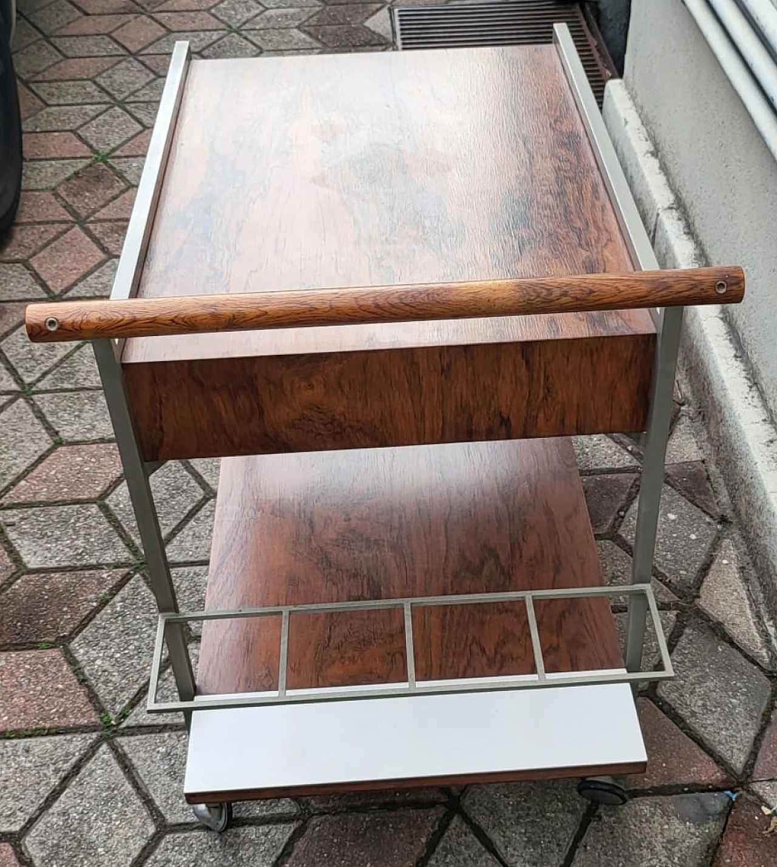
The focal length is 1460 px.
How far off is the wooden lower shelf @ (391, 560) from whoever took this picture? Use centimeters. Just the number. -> 148.0
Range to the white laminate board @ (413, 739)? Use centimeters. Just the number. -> 132.7
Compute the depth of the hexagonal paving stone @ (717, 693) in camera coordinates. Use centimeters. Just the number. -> 149.9
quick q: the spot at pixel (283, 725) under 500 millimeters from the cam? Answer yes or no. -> no
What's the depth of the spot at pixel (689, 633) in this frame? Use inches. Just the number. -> 61.3
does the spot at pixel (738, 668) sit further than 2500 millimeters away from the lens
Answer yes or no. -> no
